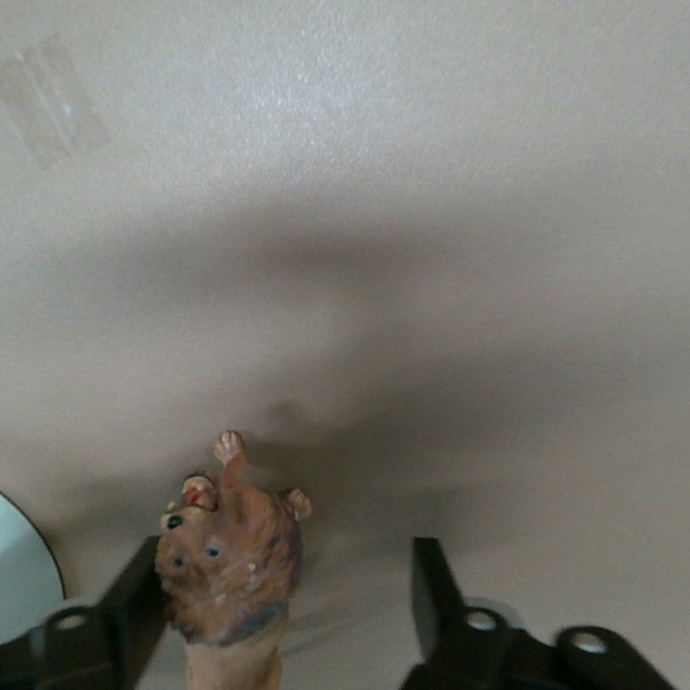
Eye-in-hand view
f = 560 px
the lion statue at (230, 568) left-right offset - Left 1 cm
